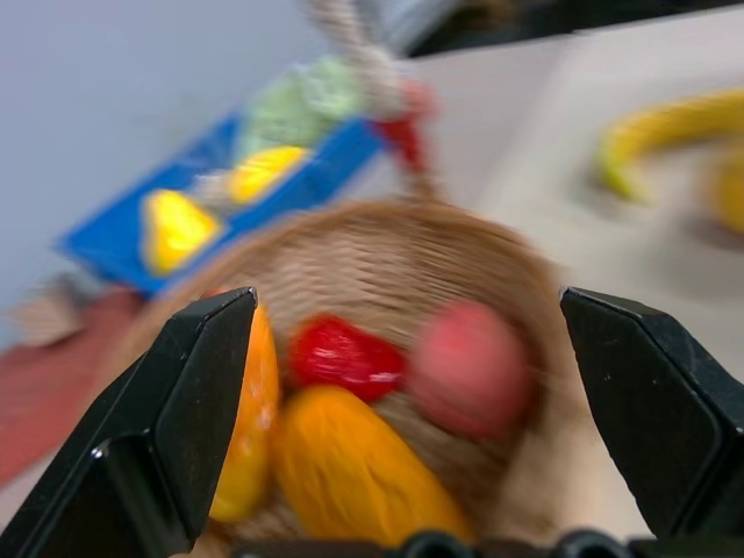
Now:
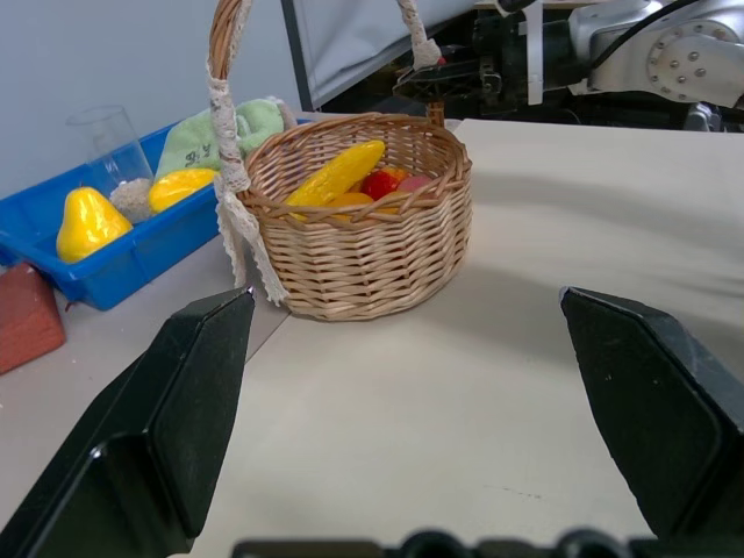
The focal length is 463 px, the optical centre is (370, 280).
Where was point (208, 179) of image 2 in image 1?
[291, 158]
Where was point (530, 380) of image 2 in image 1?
out of view
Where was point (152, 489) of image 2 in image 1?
on the gripper
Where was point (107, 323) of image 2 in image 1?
hidden
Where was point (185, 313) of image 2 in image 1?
on the gripper
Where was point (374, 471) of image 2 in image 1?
out of view
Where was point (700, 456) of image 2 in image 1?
on the gripper
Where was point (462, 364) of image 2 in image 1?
hidden
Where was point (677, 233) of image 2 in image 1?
out of view
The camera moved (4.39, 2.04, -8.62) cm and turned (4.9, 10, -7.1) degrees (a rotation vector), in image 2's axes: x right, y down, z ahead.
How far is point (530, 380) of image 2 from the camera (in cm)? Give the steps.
Same point in image 1: out of view, so can't triangulate
Depth ~ 30.6 cm
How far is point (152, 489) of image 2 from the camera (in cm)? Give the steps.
Same point in image 1: it moves with the camera, so can't triangulate
Depth ~ 6.2 cm
